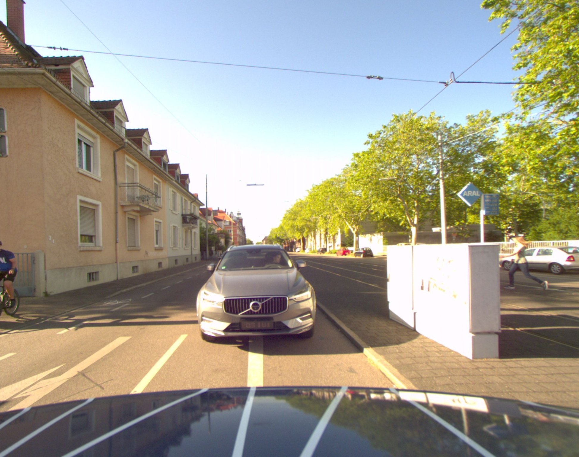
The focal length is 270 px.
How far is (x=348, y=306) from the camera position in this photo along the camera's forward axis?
23.3ft

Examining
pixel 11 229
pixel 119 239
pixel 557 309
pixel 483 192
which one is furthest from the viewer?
pixel 483 192

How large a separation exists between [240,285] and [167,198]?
63.8ft

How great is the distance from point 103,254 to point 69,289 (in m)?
2.76

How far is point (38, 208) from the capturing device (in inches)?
322

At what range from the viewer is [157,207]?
54.0ft

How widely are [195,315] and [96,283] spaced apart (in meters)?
10.3

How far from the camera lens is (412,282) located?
4.63 meters

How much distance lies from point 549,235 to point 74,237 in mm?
34009

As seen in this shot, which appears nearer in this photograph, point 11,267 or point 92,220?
point 11,267

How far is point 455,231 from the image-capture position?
4763 centimetres

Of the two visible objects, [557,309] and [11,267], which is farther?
[557,309]

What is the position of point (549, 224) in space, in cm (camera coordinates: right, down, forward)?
(2020, -14, 2451)

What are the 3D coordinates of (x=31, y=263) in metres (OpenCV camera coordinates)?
(-8.53, 1.11, 7.75)

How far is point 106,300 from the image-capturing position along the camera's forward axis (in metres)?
8.61

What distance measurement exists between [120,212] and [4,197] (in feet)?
18.1

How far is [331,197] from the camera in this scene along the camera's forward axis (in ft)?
144

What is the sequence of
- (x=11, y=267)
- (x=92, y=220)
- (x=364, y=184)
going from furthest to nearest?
(x=364, y=184)
(x=92, y=220)
(x=11, y=267)

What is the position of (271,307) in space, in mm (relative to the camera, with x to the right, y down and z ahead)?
(-270, 1102, 3661)

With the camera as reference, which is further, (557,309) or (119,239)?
(119,239)

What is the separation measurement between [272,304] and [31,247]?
31.7ft

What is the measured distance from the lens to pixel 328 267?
19766 millimetres

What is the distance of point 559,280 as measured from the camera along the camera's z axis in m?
13.4
